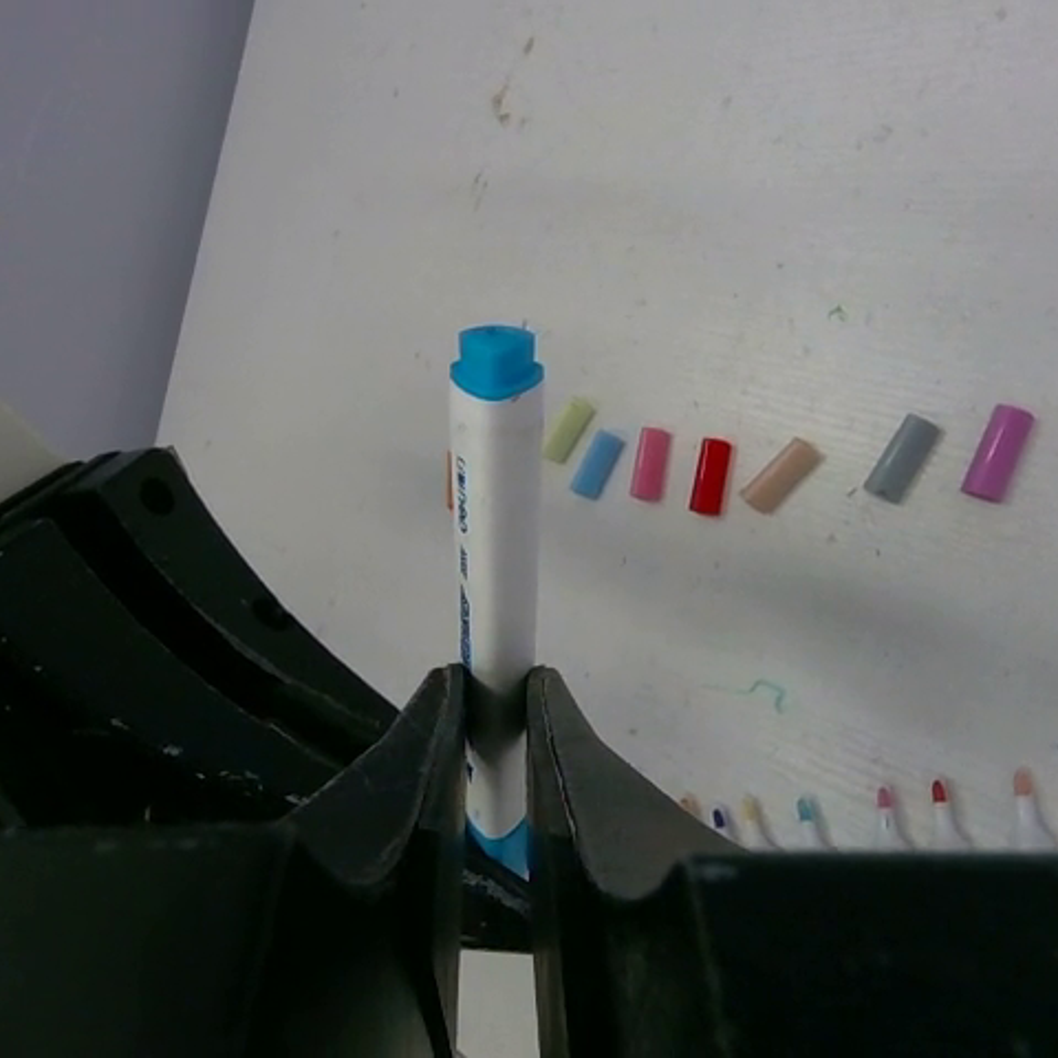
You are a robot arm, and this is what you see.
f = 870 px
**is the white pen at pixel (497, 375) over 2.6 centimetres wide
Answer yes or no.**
No.

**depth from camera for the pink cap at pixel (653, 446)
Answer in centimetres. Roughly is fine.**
Approximately 37 centimetres.

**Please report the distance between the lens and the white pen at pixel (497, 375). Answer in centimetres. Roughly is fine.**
Approximately 12 centimetres.

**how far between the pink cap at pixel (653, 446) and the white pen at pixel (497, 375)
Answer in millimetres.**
Approximately 260 millimetres.

